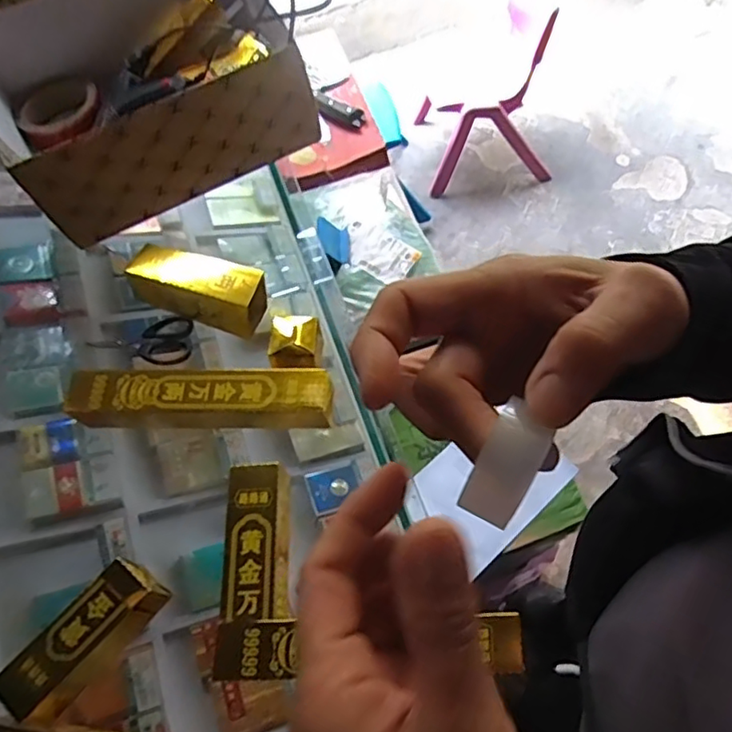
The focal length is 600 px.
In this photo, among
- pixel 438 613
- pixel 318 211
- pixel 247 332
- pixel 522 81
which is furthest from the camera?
pixel 522 81

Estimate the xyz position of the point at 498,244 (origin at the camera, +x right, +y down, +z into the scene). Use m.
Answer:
(0.381, -0.337, 1.687)

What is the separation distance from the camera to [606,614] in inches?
16.82

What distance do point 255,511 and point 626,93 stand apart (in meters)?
1.926

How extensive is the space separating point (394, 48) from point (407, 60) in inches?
5.09

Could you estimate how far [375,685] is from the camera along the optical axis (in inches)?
6.51

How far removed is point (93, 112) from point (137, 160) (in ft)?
0.429

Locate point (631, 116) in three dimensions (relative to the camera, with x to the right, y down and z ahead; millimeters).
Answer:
(832, -771, 1837)

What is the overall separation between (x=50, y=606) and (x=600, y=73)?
6.711ft

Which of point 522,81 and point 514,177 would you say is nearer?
point 522,81

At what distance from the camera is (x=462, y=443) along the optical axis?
20.0cm

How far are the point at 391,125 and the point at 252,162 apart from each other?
1.000m

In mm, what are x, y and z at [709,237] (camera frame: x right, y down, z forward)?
(973, -361, 1613)

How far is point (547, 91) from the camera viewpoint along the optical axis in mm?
1861

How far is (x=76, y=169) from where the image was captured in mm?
624

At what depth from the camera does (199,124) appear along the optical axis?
653mm

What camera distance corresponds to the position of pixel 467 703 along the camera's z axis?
14.7 cm

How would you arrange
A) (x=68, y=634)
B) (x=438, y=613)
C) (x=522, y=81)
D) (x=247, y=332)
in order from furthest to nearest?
(x=522, y=81) → (x=247, y=332) → (x=68, y=634) → (x=438, y=613)

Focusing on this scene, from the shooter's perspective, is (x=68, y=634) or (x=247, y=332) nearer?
(x=68, y=634)

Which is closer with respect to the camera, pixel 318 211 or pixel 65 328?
pixel 65 328

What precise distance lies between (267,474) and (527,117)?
1.711m

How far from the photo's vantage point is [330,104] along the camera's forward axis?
42.22 inches

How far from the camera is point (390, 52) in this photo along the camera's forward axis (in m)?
2.185
